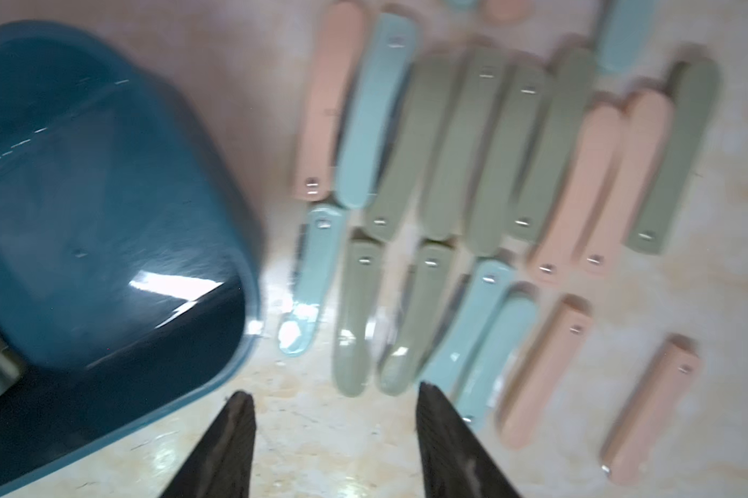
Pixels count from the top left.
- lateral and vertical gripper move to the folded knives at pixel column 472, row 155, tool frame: Right: 2.9 in, then up: 0.9 in.
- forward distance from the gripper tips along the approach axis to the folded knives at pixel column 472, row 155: 5.1 in.
